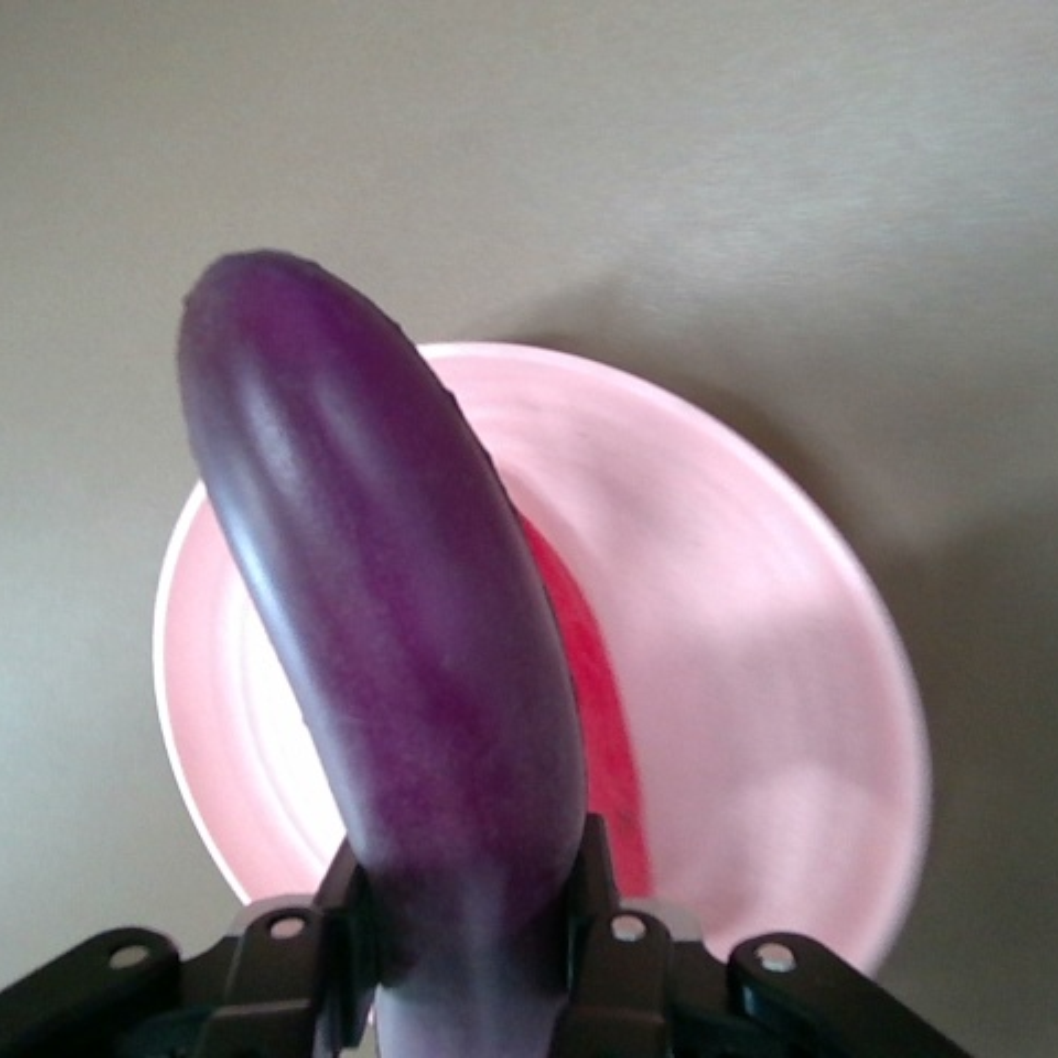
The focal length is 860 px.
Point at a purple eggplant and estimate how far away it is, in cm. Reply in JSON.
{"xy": [371, 523], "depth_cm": 11.2}
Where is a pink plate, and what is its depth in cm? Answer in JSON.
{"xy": [761, 673], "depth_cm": 19.2}
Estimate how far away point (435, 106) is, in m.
0.194
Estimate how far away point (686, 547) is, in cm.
19.0
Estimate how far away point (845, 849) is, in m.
0.190
